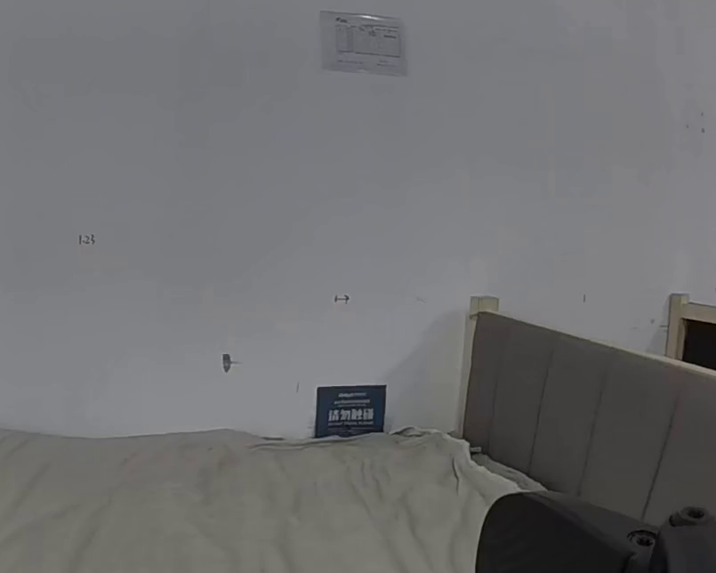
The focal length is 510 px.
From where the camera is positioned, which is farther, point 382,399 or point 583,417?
point 382,399

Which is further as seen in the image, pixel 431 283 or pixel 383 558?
pixel 431 283

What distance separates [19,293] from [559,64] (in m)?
1.598

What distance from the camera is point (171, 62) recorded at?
1.055 meters

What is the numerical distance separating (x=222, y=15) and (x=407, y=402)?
3.511 feet

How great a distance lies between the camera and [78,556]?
0.569m

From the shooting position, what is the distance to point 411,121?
1.237m

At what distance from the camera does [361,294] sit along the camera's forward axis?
1.235 metres

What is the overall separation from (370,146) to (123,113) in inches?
23.64

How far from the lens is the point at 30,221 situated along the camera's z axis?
99.1cm

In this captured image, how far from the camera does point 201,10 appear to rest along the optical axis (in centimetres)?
106.3

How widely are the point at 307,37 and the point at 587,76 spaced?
34.26 inches

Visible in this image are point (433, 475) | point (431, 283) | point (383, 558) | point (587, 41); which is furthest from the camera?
point (587, 41)

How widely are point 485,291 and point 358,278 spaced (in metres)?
0.354

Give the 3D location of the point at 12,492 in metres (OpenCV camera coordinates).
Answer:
(-0.575, 0.379, 0.689)

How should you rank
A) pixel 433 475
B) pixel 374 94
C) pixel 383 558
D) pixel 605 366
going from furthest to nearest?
1. pixel 374 94
2. pixel 433 475
3. pixel 605 366
4. pixel 383 558

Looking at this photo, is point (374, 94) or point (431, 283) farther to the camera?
point (431, 283)

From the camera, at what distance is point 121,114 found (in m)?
1.033

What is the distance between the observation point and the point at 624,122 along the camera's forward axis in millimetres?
1444

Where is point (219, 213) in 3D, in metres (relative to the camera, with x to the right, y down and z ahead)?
(-0.315, -0.169, 1.121)

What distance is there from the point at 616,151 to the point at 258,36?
1111 mm

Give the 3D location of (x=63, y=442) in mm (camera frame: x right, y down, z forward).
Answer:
(-629, 362, 951)

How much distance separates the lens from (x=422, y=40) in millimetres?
1232
